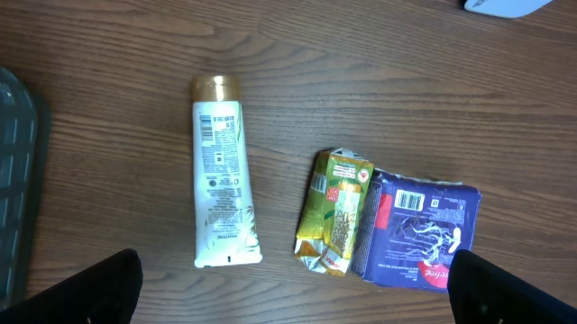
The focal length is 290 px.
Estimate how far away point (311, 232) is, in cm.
34.1
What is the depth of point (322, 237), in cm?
33.5
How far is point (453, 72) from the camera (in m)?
0.368
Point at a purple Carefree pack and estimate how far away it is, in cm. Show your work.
Pixel: (419, 211)
Edge pixels: (360, 222), (472, 244)
Span in pixels = √((472 − 360)² + (244 − 222)²) = 114 px
Physical span ≈ 13.1 cm
Distance = focal length × physical span ÷ span in pixels = 290 × 13.1 ÷ 114 = 33.3 cm
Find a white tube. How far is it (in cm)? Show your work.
Pixel: (227, 239)
Edge pixels: (225, 77), (228, 265)
Span in pixels = √((228 − 225)² + (265 − 77)²) = 188 px
Physical span ≈ 20.9 cm
Distance = focal length × physical span ÷ span in pixels = 290 × 20.9 ÷ 188 = 32.2 cm
